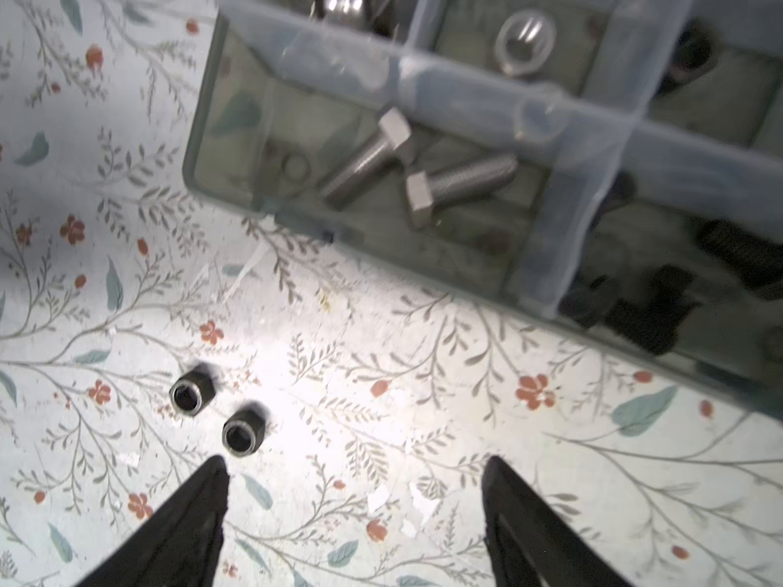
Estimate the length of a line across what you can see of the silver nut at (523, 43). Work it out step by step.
Real size: about 2.4 cm
Edge pixels: (499, 31), (549, 56)
Size in pixels = sqrt((549 - 499)^2 + (56 - 31)^2) = 56 px
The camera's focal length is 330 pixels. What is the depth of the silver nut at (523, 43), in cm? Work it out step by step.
Depth = focal length * real size / size in pixels = 330 * 2.4 / 56 = 14.1 cm
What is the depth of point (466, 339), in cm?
17.1
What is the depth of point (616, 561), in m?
0.171
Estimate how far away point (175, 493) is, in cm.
7.5
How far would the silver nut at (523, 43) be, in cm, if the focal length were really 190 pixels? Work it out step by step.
Depth = focal length * real size / size in pixels = 190 * 2.4 / 56 = 8.1 cm
